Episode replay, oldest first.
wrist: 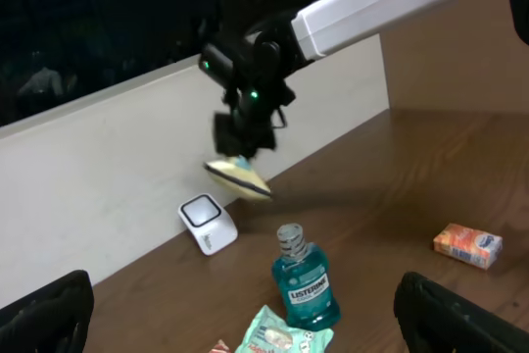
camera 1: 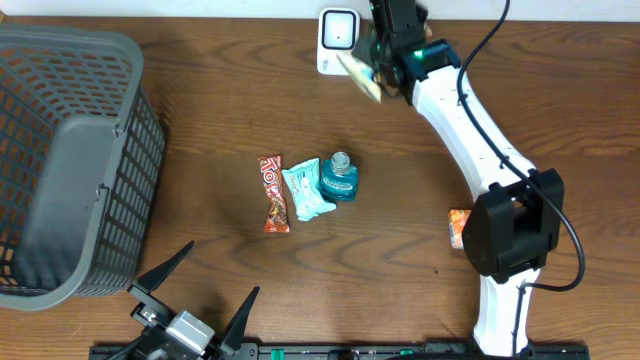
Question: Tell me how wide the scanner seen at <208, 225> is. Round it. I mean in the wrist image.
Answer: Best guess: 9 centimetres.

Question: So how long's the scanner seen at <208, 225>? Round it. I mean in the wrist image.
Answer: 13 centimetres, roughly.

